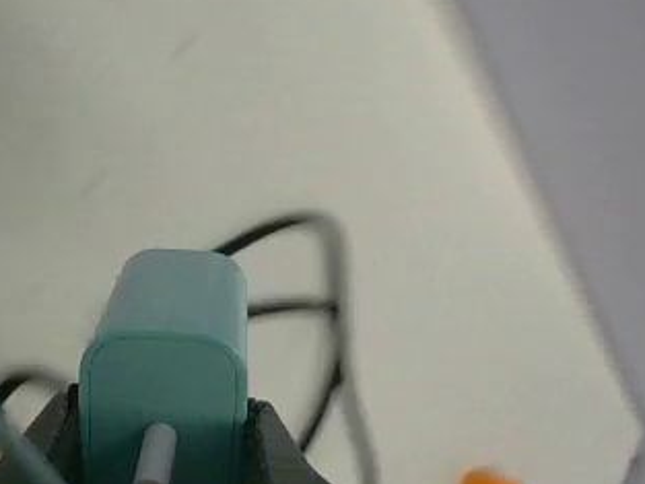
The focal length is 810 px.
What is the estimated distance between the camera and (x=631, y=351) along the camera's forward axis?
0.842 m

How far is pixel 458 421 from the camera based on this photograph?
67.7 centimetres

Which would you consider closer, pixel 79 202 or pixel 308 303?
pixel 79 202

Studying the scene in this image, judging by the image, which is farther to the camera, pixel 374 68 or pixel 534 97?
pixel 534 97

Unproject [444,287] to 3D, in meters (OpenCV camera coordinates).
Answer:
(0.090, 0.035, 0.625)

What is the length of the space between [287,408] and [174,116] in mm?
205

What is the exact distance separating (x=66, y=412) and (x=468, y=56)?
511mm

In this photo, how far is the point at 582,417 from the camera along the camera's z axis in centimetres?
86.0

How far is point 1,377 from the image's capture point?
356 mm

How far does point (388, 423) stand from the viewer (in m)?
0.600

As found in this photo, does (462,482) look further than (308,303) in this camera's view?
Yes

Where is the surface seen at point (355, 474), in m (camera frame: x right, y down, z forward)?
(0.023, 0.166, 0.570)

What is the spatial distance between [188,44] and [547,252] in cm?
43.1

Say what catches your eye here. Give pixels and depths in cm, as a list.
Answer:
- teal plug [163, 400]: 13.4 cm

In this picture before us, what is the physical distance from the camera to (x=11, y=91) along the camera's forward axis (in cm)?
34.4

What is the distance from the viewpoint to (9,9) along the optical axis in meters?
0.338

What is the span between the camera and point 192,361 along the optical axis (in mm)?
134

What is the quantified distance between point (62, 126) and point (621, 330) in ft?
2.047
